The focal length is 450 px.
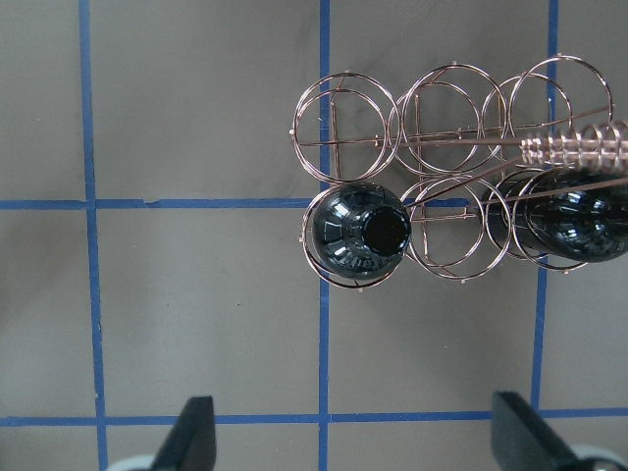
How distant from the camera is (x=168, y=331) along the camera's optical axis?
1.603ft

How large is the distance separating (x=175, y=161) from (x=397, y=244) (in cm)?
31.8

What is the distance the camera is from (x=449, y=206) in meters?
0.483

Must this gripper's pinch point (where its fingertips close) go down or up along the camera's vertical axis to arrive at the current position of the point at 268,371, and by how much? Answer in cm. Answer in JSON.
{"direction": "down", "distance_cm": 9.2}

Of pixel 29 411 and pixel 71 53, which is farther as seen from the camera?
pixel 29 411

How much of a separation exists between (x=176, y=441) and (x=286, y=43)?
0.424 meters

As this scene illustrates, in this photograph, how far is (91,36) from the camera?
45.5cm

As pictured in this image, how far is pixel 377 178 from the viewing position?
1.568 ft

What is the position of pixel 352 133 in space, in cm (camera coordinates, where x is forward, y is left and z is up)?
(47.3, -3.4, 10.3)

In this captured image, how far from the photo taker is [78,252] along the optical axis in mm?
477

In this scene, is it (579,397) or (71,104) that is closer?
(71,104)

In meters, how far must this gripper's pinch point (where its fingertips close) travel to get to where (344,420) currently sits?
0.377

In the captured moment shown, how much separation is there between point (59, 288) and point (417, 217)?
38.8 cm

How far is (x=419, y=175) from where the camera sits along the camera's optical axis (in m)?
0.447

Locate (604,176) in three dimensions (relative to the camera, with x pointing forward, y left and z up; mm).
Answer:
(321, -203, 40)

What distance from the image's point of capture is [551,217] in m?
0.339

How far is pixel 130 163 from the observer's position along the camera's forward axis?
469 millimetres

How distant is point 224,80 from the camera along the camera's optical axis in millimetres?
463

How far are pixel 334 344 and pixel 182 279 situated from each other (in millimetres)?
179

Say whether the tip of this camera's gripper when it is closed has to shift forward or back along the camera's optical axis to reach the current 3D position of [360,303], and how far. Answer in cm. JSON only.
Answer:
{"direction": "forward", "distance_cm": 33.2}

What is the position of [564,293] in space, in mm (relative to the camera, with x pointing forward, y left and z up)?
(498, -269, -68)

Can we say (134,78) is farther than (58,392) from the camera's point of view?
No

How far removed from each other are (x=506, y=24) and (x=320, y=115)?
21.4 centimetres

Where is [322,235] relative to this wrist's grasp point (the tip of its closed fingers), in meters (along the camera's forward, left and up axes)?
(0.164, 0.009, 0.057)
